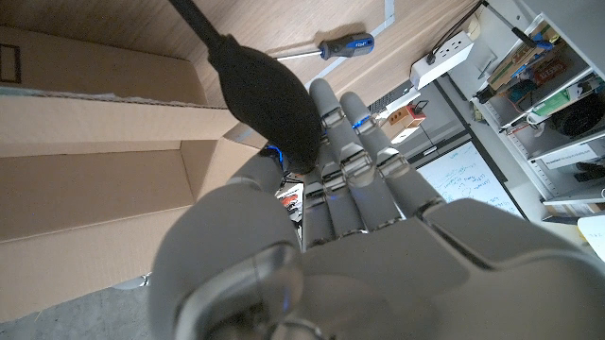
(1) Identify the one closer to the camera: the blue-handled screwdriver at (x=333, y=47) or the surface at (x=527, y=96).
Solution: The blue-handled screwdriver at (x=333, y=47)
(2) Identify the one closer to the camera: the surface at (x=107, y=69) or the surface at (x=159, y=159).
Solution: The surface at (x=107, y=69)
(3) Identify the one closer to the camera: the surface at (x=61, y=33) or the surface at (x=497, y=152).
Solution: The surface at (x=61, y=33)
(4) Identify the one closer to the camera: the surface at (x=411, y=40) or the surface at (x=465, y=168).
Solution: The surface at (x=411, y=40)
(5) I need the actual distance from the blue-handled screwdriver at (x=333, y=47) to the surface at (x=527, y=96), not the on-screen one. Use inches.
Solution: 83.7 in
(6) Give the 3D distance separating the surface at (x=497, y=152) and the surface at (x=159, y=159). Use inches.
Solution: 95.0 in
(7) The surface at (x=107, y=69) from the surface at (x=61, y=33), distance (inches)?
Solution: 2.1 in
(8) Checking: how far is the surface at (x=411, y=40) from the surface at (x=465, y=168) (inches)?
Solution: 69.2 in
